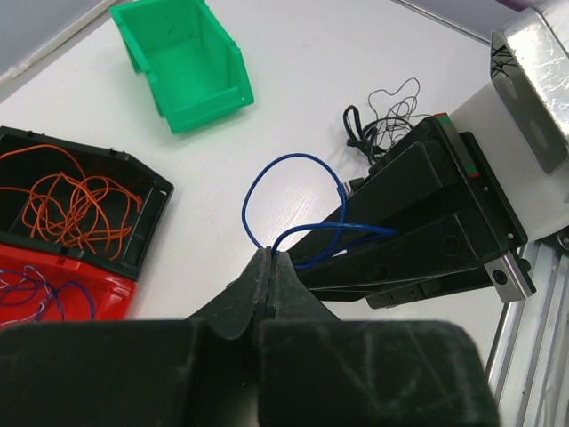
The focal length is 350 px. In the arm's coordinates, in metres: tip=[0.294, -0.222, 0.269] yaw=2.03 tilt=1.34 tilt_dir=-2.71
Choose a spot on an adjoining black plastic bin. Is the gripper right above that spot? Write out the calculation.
Adjoining black plastic bin: pixel (22, 169)
Going straight down, the gripper lands at: (262, 336)
Gap right in the image ≈ -0.274 m
Gap up in the image ≈ 0.170 m
Image right, in the arm's axes = (cos(yaw), sin(yaw)) = (cos(2.03), sin(2.03)) = (-0.443, 0.896)
Image up, in the arm's axes = (-sin(yaw), cos(yaw)) = (-0.896, -0.443)
Move = gap right × image right + gap up × image up = -0.274 × (-0.443, 0.896) + 0.170 × (-0.896, -0.443) = (-0.031, -0.321) m
Goal = tip + move = (0.294, -0.222) + (-0.031, -0.321) = (0.263, -0.543) m
Distance to move = √((-0.031)² + (-0.321)²) = 0.322 m
Lined up (within 0.02 m)? 0.322 ≥ 0.02, so no
